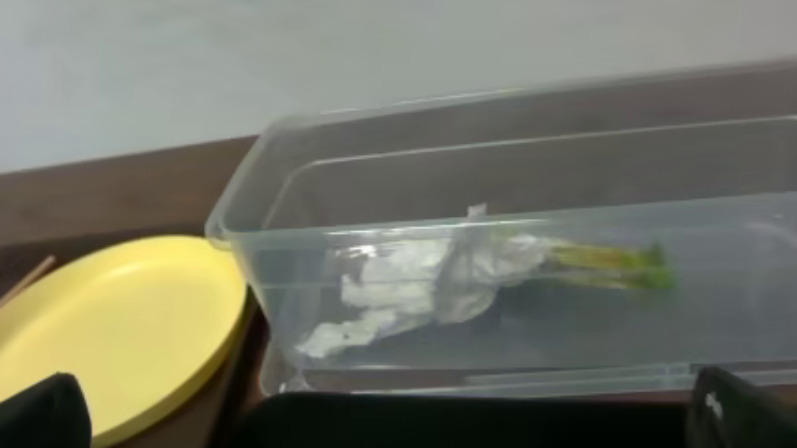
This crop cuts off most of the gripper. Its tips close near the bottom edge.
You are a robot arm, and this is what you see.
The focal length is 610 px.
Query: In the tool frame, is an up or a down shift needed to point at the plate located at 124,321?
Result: down
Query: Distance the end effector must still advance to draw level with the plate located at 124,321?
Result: 26.0cm
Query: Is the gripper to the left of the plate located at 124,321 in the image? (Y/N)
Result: N
